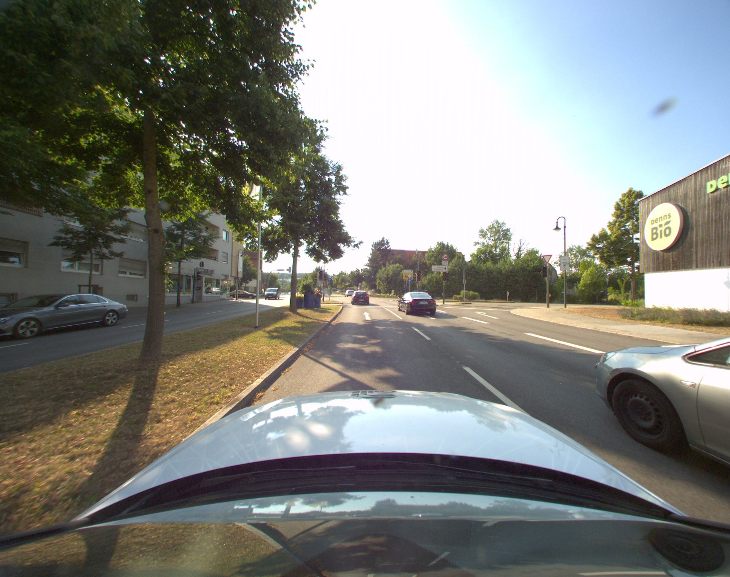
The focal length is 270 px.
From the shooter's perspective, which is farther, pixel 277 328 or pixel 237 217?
pixel 277 328

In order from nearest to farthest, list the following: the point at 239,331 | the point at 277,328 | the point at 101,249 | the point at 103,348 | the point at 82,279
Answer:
1. the point at 103,348
2. the point at 239,331
3. the point at 277,328
4. the point at 101,249
5. the point at 82,279

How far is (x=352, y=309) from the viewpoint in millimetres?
21219

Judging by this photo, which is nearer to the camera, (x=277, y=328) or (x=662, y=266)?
(x=277, y=328)

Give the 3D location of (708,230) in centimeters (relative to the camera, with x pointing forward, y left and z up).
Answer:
(1507, -1866, 310)

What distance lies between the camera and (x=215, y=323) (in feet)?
41.9

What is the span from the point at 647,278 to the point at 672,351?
24624mm

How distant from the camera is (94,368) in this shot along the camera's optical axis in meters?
4.67

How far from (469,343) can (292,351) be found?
186 inches

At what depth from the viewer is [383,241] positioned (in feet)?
256

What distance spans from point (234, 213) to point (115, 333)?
25.5ft

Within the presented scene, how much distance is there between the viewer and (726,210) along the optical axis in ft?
46.2

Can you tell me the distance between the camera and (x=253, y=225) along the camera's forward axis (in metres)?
7.34

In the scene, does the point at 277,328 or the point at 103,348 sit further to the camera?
the point at 277,328

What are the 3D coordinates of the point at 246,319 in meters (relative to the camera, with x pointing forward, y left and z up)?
(13.14, 5.96, -1.55)

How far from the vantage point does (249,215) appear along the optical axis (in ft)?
22.5

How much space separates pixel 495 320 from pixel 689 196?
48.9 feet

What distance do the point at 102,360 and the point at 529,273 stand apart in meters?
44.9

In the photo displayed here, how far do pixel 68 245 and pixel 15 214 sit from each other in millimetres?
2292

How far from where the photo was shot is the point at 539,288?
129 feet

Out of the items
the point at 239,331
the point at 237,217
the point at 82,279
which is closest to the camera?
the point at 237,217

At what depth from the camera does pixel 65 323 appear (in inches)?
393

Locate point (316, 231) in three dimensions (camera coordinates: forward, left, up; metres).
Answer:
(14.78, 2.87, 2.94)
